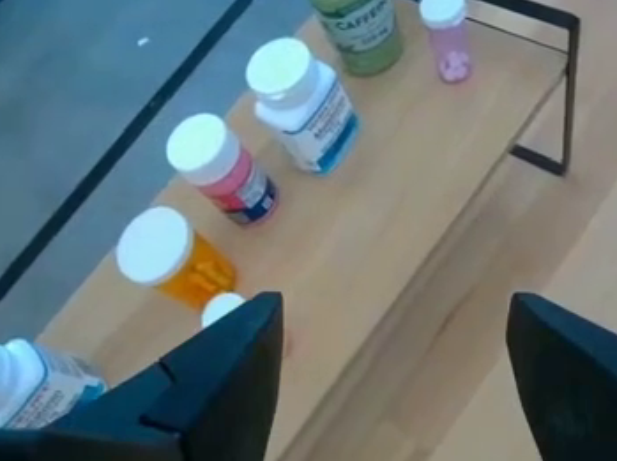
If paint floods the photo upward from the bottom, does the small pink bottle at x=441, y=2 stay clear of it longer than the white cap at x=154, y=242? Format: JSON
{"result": "yes"}
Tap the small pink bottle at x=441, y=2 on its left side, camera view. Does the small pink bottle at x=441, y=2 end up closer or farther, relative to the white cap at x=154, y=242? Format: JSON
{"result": "farther"}
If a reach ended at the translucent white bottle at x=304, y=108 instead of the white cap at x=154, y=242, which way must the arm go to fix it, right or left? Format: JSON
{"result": "left"}
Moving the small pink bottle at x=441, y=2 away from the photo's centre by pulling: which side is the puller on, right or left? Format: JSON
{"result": "right"}
